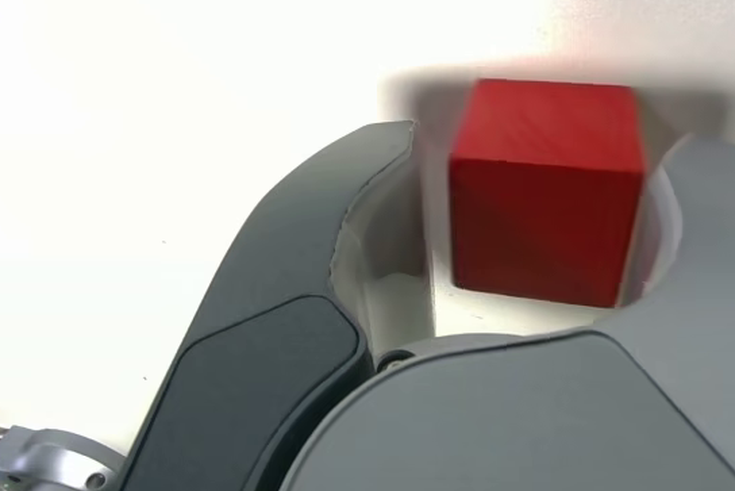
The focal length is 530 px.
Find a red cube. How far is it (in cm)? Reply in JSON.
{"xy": [547, 203], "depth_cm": 10.9}
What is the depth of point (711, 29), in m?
0.12
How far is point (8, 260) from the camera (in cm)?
25.8
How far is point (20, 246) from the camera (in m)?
0.25
